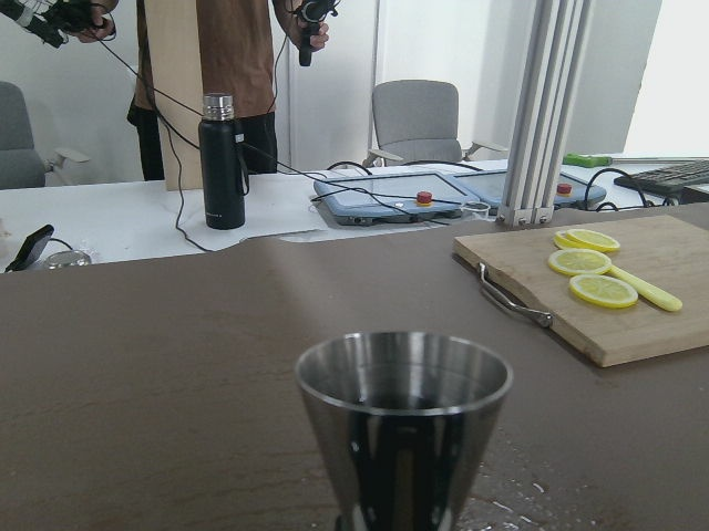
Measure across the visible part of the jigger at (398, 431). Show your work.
Physical span ~ 5.5 cm
Opposite edges: (315, 431), (490, 431)
Apparent span = 490 - 315 = 175 px
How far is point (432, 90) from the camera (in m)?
2.25
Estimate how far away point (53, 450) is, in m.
0.31
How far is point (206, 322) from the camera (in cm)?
44.4
